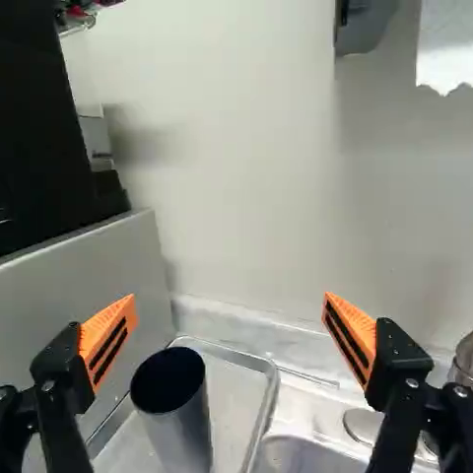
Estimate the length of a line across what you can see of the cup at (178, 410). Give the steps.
Physical size ≈ 8.0 cm
Endpoints: (139, 414), (208, 408)
Apparent size = √((208 − 139)² + (414 − 408)²) = 69 px
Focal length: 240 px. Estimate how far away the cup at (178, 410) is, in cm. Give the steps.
Distance = focal length × physical size ÷ apparent size = 240 × 8.0 ÷ 69 = 27.8 cm
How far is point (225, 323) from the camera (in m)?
0.51
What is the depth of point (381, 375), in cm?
10.9
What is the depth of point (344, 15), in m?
0.19
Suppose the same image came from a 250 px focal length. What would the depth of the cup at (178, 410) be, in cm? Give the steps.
Distance = focal length × physical size ÷ apparent size = 250 × 8.0 ÷ 69 = 29.0 cm
